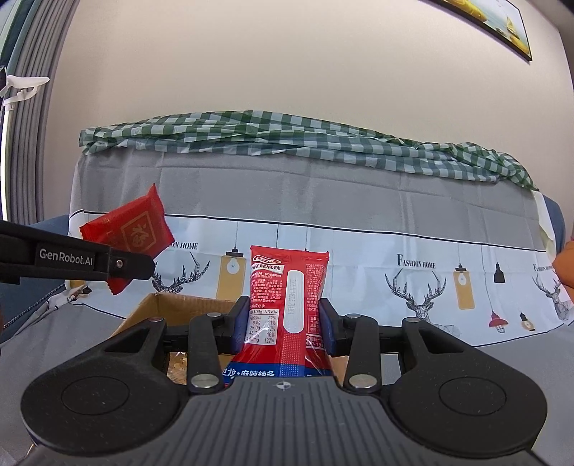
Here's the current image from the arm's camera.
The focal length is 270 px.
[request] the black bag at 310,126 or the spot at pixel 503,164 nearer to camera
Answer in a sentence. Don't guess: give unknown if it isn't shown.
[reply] unknown
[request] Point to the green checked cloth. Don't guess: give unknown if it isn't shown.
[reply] 287,136
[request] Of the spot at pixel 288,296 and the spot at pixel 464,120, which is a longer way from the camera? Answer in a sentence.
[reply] The spot at pixel 464,120 is further.
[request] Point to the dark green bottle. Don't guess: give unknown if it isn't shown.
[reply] unknown
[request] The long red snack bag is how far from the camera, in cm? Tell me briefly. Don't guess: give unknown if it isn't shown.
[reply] Somewhere near 13.3 centimetres.
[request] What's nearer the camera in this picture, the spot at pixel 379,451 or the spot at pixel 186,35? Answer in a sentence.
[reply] The spot at pixel 379,451 is closer to the camera.
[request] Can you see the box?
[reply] Yes
